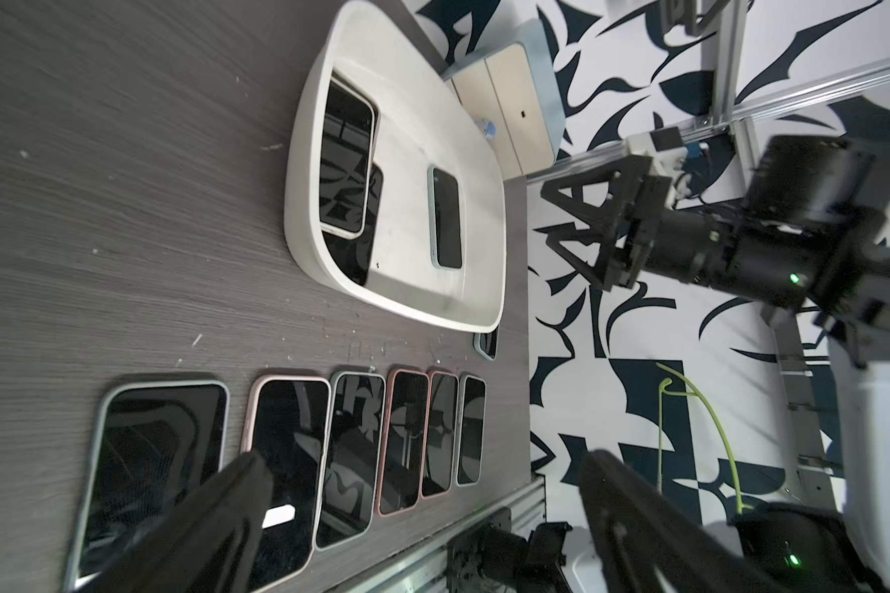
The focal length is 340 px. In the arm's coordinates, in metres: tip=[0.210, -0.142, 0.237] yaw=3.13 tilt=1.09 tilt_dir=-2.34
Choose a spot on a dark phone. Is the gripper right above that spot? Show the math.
Dark phone: pixel (407, 383)
Spot straight below the gripper: (153, 411)
Offset right in the picture ≈ 0.262 m
Offset up in the picture ≈ 0.008 m
Picture right, in the arm's axes = (cos(yaw), sin(yaw)) = (cos(3.13), sin(3.13)) = (-1.000, 0.012)
Picture up, in the arm's axes = (-sin(yaw), cos(yaw)) = (-0.012, -1.000)
Move = offset right · picture right + offset up · picture up = 0.262 · (-1.000, 0.012) + 0.008 · (-0.012, -1.000) = (-0.262, -0.005) m
Goal = tip + move = (0.210, -0.142) + (-0.262, -0.005) = (-0.052, -0.147) m
Length of the move = √((-0.262)² + (-0.005)²) = 0.262 m
Lined up (within 0.02 m)? 0.262 ≥ 0.02, so no
